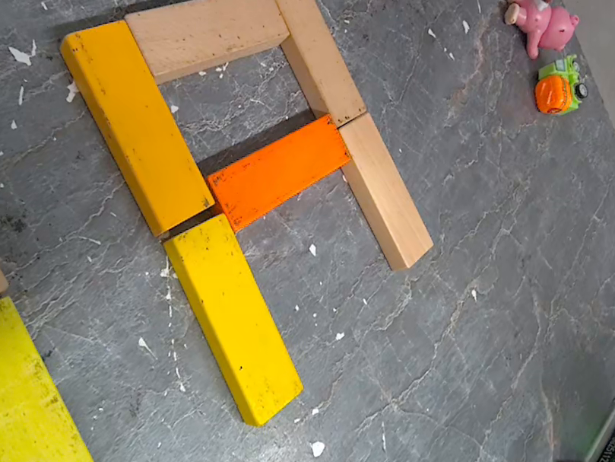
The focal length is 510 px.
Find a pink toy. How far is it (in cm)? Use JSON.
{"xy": [547, 23], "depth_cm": 44.7}
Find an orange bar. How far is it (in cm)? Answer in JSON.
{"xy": [304, 156], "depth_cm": 28.0}
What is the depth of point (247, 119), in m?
0.280
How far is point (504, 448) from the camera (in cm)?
34.2
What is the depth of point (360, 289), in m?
0.301
